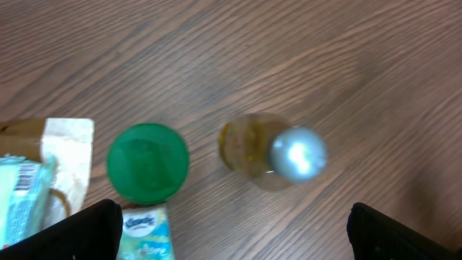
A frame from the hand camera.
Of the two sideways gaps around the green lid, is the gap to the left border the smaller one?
Yes.
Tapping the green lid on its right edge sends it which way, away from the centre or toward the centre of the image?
Away from the centre.
